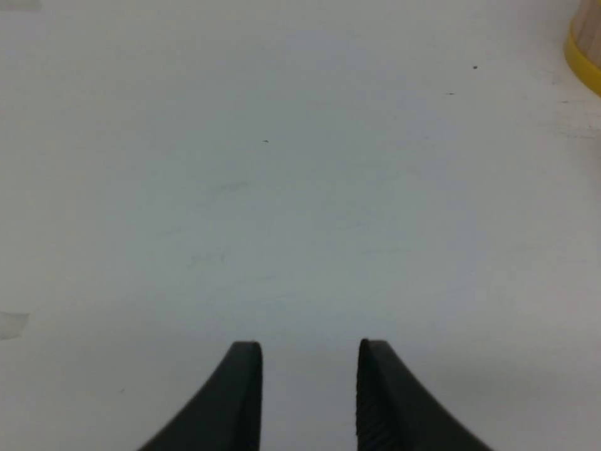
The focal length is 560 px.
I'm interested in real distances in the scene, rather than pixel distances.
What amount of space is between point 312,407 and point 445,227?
5.13 inches

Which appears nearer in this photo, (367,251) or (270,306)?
(270,306)

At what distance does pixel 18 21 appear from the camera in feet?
1.57

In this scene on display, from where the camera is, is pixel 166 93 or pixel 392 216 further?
pixel 166 93

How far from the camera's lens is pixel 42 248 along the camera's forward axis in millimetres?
287

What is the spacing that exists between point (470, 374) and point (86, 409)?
0.520 feet

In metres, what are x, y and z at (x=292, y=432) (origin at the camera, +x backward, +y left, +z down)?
(-0.220, 0.003, 0.081)

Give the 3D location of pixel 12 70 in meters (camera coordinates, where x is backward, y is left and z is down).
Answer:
(-0.418, 0.213, -0.115)

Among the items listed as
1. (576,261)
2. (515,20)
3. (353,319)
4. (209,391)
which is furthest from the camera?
(515,20)

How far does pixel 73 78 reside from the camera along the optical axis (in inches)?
16.19

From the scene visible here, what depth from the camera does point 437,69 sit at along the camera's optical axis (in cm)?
43.6

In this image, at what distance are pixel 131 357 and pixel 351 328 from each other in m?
0.10

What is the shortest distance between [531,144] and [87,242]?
276mm

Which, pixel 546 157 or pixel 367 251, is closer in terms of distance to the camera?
pixel 367 251

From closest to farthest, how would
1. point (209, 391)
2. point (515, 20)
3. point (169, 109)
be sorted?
point (209, 391) → point (169, 109) → point (515, 20)

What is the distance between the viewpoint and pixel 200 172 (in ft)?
1.10

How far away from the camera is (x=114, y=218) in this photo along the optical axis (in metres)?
0.30

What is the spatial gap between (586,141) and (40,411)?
34.8 centimetres

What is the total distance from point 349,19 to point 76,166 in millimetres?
278

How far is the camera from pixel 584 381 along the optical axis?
24.0 cm

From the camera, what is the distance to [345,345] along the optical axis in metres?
0.25

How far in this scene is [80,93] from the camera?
0.40 meters

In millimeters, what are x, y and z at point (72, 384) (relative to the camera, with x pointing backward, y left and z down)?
(-232, 94, 66)
